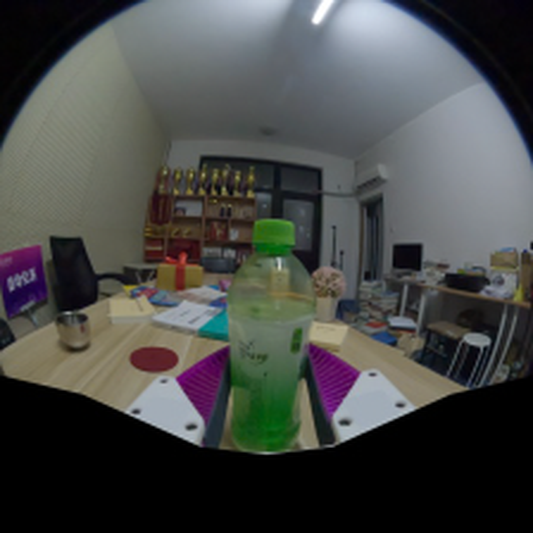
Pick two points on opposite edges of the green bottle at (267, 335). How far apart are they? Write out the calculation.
Real span ≈ 4.3 cm
Edge pixels: (229, 335), (308, 335)
Span in pixels = 308 − 229 = 79 px
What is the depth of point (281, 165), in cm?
355.1
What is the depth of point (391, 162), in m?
2.571
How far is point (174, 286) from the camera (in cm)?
81.9
